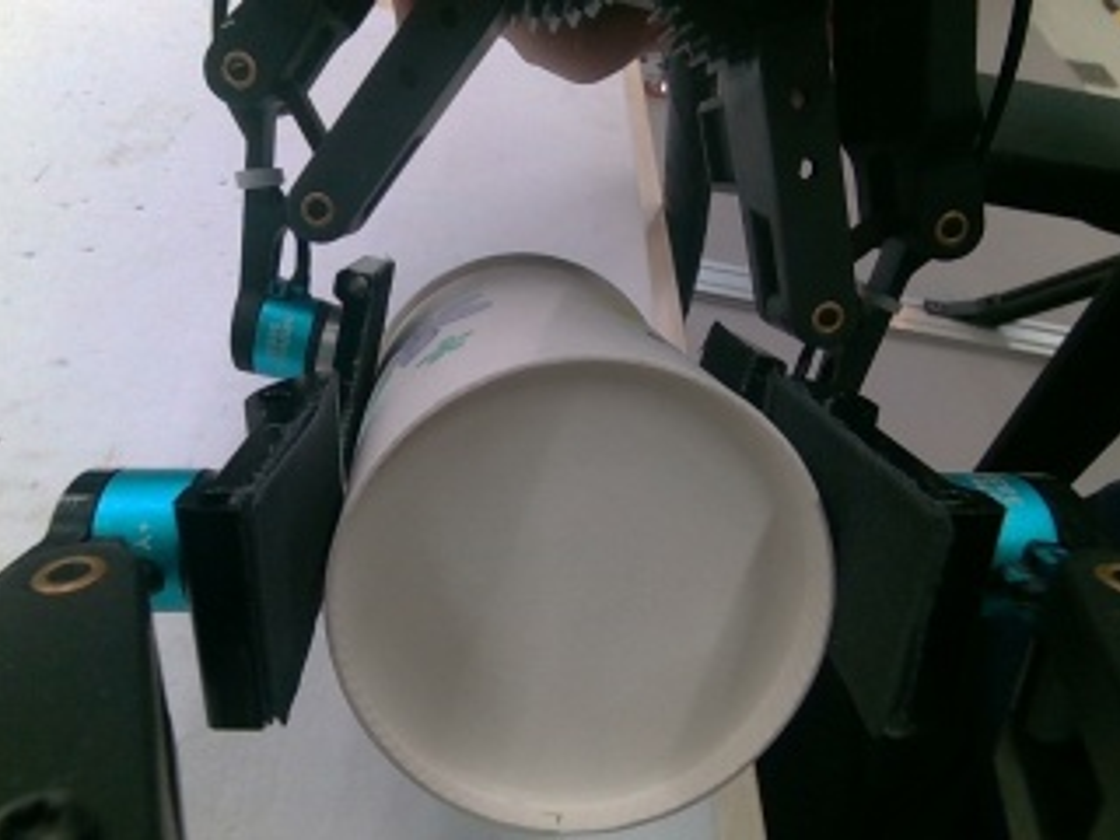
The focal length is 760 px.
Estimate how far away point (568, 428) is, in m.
0.078
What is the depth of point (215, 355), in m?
0.244
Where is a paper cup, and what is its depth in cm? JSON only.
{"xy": [582, 561], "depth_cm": 8.0}
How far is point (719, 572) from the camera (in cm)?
8.1
